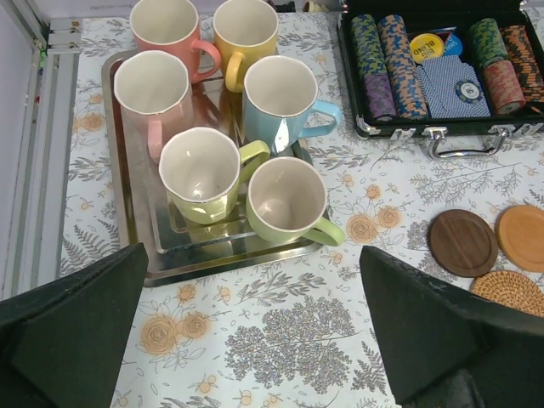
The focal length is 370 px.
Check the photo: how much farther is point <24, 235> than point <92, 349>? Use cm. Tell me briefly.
Estimated 36.7 cm.
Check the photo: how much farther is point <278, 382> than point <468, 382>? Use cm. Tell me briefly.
Estimated 33.3 cm.
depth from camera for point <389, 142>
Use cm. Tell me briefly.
Somewhere near 52.5 cm.
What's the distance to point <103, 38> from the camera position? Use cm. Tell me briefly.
That's 54.6 cm.
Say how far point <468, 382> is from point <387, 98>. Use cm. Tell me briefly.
Close to 46.9 cm.
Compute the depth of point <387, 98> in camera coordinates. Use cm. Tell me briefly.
The camera is 49.4 cm from point <387, 98>.
